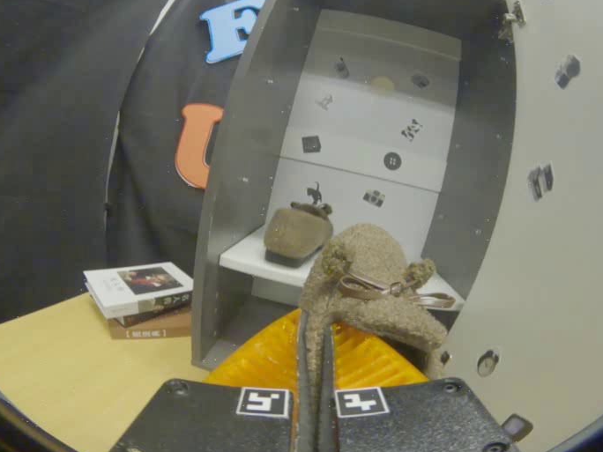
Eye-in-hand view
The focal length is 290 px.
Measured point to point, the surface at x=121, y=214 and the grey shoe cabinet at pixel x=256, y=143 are 74.7 cm apart.
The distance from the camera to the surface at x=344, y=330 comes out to 12.5 cm.
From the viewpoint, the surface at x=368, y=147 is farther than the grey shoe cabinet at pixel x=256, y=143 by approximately 16.2 cm.
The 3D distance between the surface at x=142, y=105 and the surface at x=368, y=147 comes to 79.9 cm.
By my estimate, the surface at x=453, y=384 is 6.8 cm from the camera.
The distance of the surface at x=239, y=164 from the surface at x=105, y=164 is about 78.7 cm.
